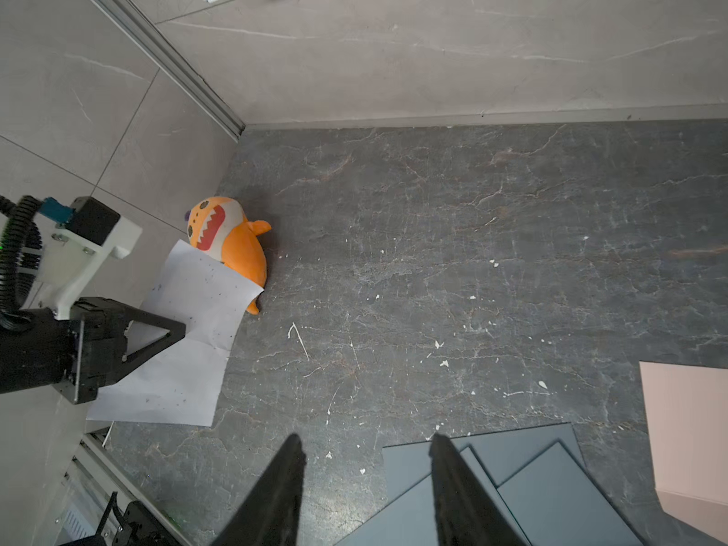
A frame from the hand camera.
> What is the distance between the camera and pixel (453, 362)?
Approximately 15.3 inches
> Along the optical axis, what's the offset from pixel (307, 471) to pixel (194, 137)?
Approximately 11.4 inches
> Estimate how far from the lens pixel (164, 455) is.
Approximately 21.0 inches
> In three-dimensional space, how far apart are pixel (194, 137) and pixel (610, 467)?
Approximately 35.2 inches
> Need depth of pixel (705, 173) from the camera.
Approximately 13.4 inches
